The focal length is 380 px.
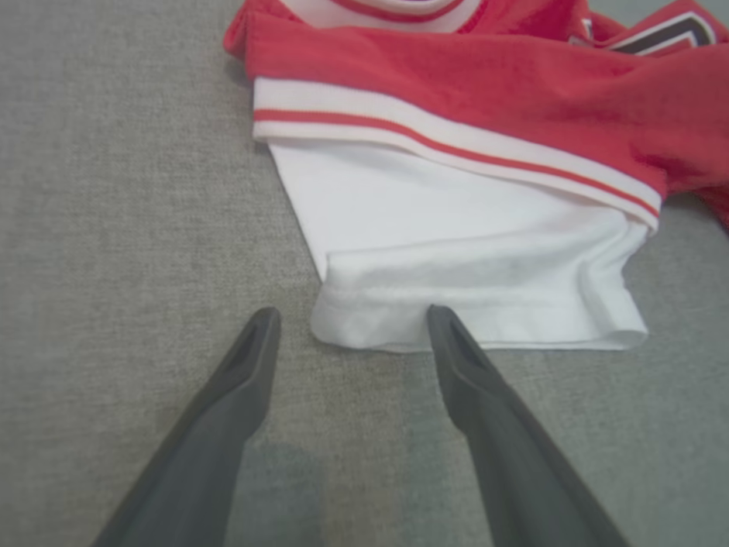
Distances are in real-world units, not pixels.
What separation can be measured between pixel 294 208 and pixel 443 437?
82 millimetres

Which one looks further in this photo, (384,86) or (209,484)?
(384,86)

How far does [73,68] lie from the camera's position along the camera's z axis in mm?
120

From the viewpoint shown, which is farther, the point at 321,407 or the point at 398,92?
the point at 398,92

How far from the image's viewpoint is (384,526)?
3.79 inches

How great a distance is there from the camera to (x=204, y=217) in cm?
11.1

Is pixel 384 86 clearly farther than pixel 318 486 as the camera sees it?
Yes

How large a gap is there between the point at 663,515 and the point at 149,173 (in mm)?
201

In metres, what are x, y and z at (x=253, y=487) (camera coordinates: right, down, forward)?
(-0.027, 0.052, 0.090)

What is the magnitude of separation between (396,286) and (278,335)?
0.036 m

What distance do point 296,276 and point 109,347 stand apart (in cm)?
5.0

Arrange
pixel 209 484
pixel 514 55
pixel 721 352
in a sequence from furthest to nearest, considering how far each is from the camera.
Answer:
pixel 721 352
pixel 514 55
pixel 209 484

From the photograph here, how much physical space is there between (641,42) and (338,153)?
131mm

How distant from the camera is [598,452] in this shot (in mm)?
123

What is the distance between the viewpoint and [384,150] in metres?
0.129

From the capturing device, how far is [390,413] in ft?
0.349

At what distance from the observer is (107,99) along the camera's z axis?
0.118 metres

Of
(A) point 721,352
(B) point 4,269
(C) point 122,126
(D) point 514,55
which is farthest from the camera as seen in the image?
(A) point 721,352

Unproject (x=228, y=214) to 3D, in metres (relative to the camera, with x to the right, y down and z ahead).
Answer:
(-0.040, -0.017, 0.113)

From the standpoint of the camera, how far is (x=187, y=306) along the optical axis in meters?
0.100

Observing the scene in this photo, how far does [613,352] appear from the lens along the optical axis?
13.9 centimetres

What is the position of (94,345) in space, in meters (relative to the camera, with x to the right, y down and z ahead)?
(-0.066, 0.017, 0.091)

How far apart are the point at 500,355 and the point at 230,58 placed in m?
0.141
